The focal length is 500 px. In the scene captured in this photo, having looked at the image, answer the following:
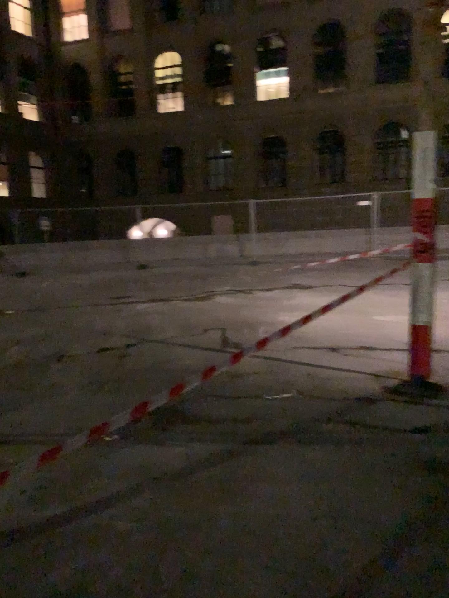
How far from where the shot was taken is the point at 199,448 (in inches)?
125

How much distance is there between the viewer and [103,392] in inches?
172

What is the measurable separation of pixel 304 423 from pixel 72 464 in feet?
5.08

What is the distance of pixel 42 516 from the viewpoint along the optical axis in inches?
100

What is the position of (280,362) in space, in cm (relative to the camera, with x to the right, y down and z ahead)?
(56, 69, 489)

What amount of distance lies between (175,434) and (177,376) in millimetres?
1279

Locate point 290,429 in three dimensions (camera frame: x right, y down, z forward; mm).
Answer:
(448, 926, 3354)

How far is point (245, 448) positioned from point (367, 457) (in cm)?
73

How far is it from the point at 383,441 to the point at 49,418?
2.45 metres

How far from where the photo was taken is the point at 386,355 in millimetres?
4887

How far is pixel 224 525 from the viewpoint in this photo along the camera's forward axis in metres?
2.36

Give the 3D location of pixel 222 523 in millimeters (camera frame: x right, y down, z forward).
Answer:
(-6, 1104, 2379)

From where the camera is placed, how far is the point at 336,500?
8.18ft

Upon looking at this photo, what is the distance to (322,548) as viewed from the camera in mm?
2145

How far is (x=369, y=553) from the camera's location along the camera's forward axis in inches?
82.3

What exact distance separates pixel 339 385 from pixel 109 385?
204 cm

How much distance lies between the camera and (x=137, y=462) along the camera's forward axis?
121 inches
